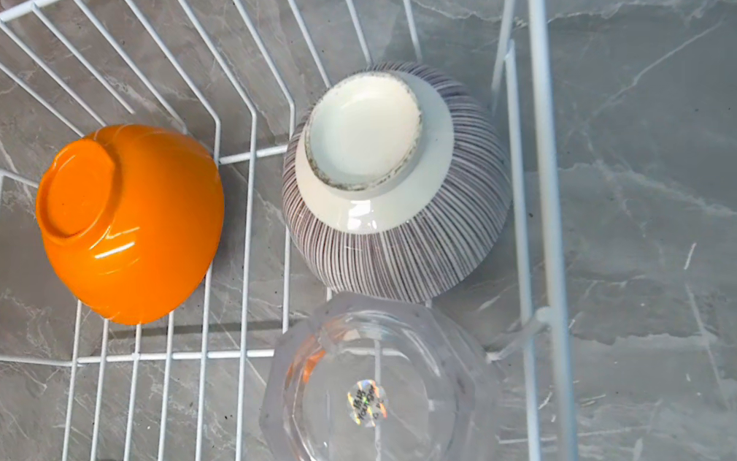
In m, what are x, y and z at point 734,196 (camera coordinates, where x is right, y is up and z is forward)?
(0.157, 0.011, 0.240)

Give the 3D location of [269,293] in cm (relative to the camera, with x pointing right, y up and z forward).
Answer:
(-6.1, -3.6, 28.9)

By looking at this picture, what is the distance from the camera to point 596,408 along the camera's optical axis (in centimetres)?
22.8

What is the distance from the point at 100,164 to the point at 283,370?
16.7 cm

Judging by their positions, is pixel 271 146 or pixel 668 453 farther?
pixel 271 146

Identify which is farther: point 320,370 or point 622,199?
point 622,199

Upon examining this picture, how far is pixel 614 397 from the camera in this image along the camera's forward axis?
0.23 m

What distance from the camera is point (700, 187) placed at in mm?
245

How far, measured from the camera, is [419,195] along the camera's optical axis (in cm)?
20.4

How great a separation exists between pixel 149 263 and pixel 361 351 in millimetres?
153

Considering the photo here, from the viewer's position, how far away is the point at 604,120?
10.48 inches

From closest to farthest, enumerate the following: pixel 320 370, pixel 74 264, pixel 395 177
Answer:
1. pixel 320 370
2. pixel 395 177
3. pixel 74 264

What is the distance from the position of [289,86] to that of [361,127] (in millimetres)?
140

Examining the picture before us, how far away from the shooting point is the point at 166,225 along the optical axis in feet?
0.82

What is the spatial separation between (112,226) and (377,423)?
0.574 ft

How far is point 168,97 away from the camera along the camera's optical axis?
1.178 ft

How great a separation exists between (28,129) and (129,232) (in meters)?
0.24

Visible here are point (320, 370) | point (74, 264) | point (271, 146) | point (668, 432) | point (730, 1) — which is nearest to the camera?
point (320, 370)

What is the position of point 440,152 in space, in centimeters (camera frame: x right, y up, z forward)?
(2.7, 2.8, 20.5)

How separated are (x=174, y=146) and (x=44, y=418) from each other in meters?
0.21

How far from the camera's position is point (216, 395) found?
0.917 feet

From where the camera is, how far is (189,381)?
0.29 m

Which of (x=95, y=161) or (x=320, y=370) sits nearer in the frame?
(x=320, y=370)
